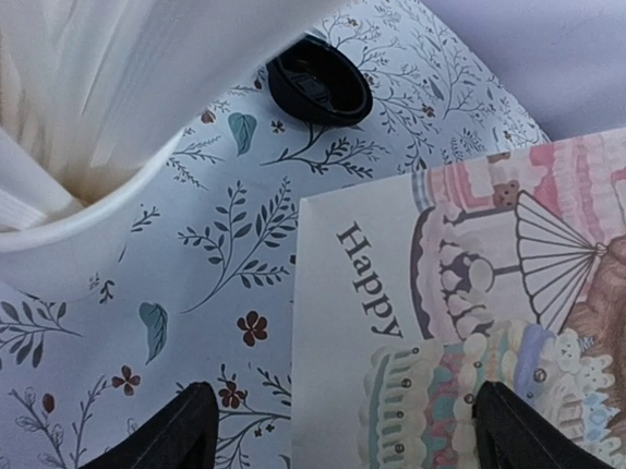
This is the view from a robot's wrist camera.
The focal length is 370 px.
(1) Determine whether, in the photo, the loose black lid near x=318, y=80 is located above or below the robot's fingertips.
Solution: above
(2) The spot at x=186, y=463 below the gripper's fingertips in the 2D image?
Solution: yes
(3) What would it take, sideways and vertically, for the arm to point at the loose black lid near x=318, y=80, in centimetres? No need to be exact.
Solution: left 2 cm, then up 6 cm
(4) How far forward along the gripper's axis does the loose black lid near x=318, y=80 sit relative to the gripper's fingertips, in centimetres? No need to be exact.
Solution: 24 cm
